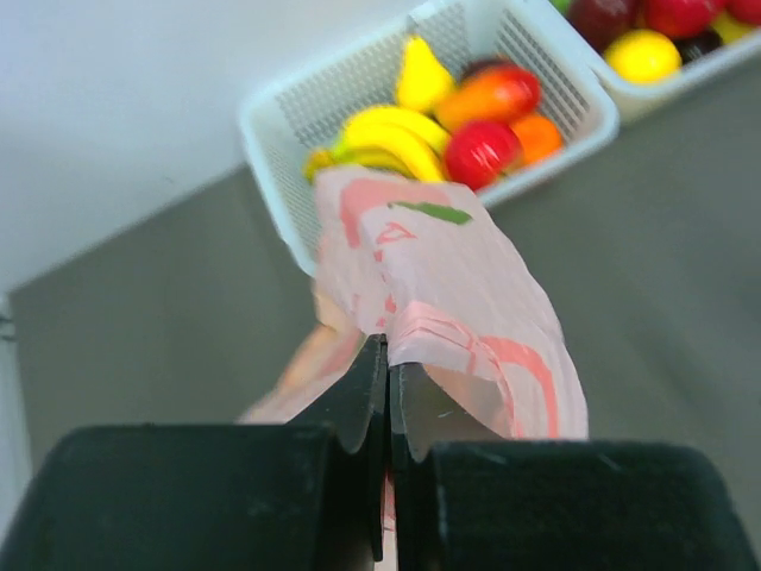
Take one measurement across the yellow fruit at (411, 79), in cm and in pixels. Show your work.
True size ≈ 5.9 cm
Opposite edges: (395, 95), (435, 59)
Apparent size = sqrt((435 - 395)^2 + (95 - 59)^2) = 54 px
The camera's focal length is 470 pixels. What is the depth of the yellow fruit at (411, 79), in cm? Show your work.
Depth = focal length * true size / apparent size = 470 * 5.9 / 54 = 51.4 cm
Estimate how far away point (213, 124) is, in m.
0.575
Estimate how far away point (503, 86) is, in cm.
47.0
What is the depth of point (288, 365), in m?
0.527
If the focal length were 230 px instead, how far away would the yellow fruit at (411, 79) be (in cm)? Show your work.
Depth = focal length * true size / apparent size = 230 * 5.9 / 54 = 25.1 cm
